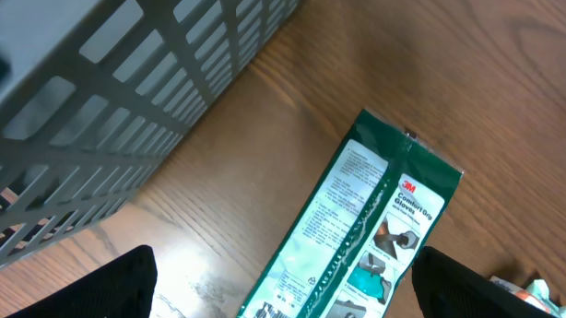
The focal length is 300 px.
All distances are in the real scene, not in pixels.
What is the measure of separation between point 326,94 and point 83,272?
1.079 feet

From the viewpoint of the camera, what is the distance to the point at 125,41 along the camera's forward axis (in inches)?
4.30

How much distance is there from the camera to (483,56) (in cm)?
36.1

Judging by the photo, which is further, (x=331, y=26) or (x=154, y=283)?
(x=331, y=26)

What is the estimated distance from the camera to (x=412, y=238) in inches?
12.79

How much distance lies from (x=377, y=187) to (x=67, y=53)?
299mm

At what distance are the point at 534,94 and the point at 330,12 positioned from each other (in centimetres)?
26.8

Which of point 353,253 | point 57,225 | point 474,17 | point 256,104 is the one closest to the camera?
point 57,225

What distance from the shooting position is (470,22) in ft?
1.195

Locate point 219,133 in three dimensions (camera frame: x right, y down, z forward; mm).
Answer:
(-70, -29, 335)

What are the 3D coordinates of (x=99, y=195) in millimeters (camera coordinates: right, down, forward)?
(-131, 26, 212)

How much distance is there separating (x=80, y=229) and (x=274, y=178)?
0.184m

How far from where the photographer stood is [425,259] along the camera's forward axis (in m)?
0.089

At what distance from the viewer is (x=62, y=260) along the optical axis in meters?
0.315

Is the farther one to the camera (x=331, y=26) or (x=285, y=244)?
(x=331, y=26)

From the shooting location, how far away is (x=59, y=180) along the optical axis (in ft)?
0.479

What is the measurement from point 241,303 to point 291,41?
0.299m

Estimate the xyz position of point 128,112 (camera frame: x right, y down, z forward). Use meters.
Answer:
(-0.079, -0.024, 0.153)

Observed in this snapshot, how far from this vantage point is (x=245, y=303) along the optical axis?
314 mm

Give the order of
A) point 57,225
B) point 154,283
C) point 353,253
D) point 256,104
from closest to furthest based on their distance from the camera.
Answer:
point 154,283 < point 57,225 < point 353,253 < point 256,104

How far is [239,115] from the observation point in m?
0.338
